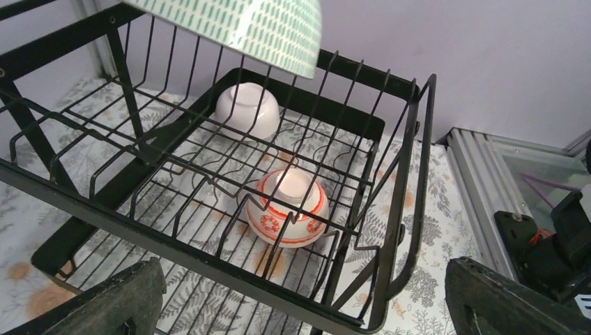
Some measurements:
> Width across the white bowl at 240,118, please.
10.1 cm
> Say which is nearer to the lens: the pale mint-green bowl at 270,29 or the white bowl at 240,118.
the pale mint-green bowl
